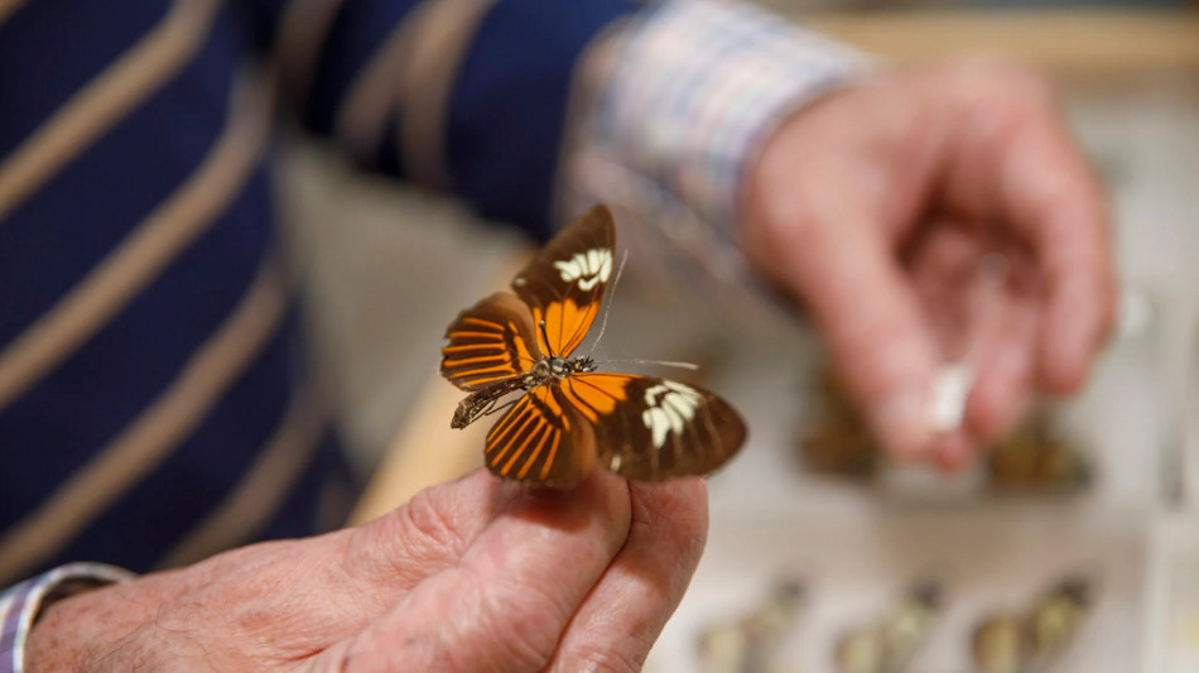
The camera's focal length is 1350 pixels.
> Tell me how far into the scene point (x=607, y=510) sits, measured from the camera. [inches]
It's 9.6 inches away.
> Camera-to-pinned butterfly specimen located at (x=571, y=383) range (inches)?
About 10.1 inches.
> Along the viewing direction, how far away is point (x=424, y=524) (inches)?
Looks like 9.9 inches.
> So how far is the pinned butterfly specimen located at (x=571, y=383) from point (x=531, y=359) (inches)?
0.6 inches
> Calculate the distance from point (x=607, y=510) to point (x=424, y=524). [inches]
They're about 1.4 inches apart.
